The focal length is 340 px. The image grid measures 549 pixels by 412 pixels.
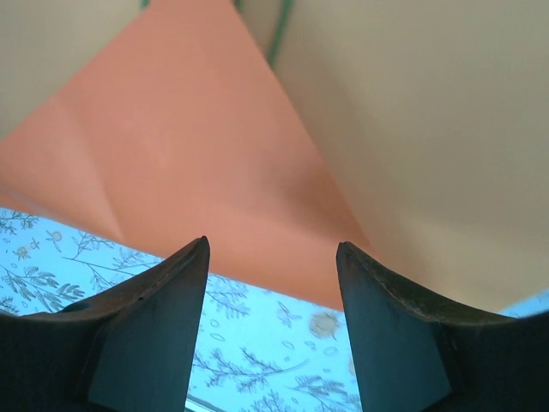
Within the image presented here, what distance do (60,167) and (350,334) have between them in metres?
0.266

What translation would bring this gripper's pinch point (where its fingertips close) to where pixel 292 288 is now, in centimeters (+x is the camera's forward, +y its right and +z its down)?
(9.4, 1.3, 4.1)

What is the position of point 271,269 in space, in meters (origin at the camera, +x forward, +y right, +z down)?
(0.245, -0.003, 0.047)

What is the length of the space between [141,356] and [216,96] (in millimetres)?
197

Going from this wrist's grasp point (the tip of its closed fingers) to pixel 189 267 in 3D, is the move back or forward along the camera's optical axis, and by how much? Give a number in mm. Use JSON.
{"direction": "back", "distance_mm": 33}

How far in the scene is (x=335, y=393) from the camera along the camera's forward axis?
0.245 m

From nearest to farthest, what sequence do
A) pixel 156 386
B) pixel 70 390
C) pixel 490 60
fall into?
1. pixel 70 390
2. pixel 156 386
3. pixel 490 60

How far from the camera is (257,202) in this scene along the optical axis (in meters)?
0.241

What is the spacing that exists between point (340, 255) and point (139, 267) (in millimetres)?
189

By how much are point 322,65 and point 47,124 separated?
0.225 meters

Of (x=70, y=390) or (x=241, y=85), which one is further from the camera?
(x=241, y=85)

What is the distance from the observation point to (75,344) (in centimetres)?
5.2

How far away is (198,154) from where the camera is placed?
247 mm

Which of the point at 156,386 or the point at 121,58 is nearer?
the point at 156,386

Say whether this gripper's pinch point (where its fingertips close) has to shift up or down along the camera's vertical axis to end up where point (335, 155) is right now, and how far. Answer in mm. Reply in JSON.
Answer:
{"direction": "up", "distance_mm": 52}

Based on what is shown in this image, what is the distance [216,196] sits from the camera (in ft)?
0.814

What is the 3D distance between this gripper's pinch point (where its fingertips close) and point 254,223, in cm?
9.6

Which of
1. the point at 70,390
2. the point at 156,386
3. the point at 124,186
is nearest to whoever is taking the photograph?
the point at 70,390

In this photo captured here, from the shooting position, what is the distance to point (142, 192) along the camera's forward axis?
262 mm

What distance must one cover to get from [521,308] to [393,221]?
0.095 m

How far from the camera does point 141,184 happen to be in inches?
10.28

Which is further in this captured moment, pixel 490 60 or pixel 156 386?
pixel 490 60

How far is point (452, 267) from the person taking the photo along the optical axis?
216 millimetres

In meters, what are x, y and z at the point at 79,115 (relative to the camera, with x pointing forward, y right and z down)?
(0.265, -0.156, -0.071)

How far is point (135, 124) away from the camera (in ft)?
0.838

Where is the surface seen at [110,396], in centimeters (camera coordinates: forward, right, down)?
(6.8, -3.4, 3.9)

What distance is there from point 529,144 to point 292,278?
0.558ft
